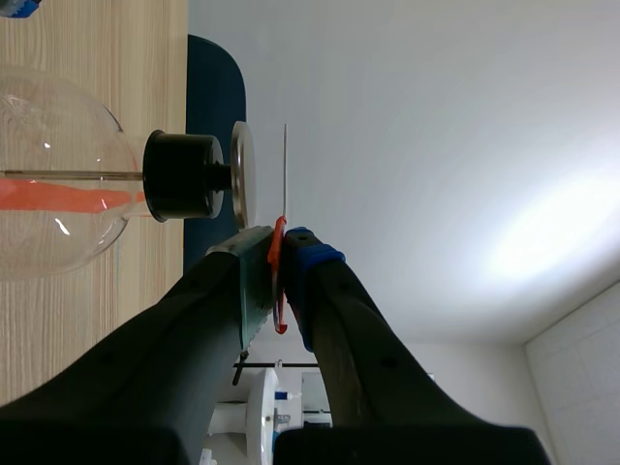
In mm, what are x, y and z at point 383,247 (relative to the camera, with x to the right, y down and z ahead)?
(313, 80, 1764)

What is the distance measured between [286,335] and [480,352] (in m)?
1.391

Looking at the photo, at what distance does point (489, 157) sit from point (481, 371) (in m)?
1.877

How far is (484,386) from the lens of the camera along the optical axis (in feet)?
8.461

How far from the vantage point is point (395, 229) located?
165.6 cm

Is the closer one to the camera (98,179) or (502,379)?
(98,179)

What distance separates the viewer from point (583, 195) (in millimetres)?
1480

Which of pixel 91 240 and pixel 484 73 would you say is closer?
pixel 91 240

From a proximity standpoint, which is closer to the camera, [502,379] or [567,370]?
[567,370]

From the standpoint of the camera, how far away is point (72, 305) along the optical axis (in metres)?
0.288

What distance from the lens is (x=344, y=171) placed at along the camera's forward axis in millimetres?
1398

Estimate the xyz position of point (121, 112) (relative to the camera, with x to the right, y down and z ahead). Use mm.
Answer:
(-182, -110, 351)

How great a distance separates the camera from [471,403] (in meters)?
2.521

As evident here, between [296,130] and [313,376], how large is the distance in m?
1.971

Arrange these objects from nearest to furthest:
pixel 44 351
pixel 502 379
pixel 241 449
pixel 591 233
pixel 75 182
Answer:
pixel 75 182
pixel 44 351
pixel 591 233
pixel 241 449
pixel 502 379

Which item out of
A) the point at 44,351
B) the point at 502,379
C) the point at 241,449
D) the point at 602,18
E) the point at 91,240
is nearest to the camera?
the point at 91,240

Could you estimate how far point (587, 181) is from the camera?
4.674 ft

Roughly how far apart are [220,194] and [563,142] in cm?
145.7

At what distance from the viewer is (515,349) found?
2.706 meters

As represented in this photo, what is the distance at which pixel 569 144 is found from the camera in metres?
1.295

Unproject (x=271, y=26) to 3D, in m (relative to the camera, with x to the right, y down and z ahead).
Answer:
(-0.118, -0.546, 1.006)

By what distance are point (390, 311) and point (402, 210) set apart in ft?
3.102

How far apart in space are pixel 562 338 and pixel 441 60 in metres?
2.088
